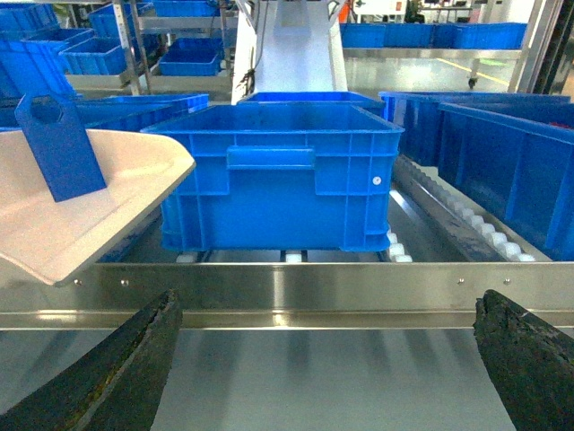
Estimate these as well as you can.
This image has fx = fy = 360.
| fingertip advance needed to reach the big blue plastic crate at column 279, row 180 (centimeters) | 34 |
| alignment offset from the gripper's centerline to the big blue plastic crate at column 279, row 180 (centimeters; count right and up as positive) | [-3, -11] |
